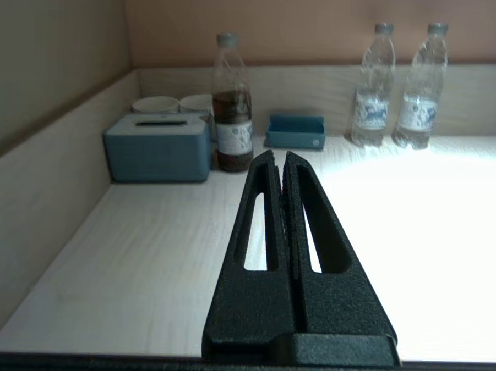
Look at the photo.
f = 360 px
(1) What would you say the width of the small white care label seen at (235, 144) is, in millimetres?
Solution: 58 millimetres
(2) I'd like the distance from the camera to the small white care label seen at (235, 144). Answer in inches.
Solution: 24 inches
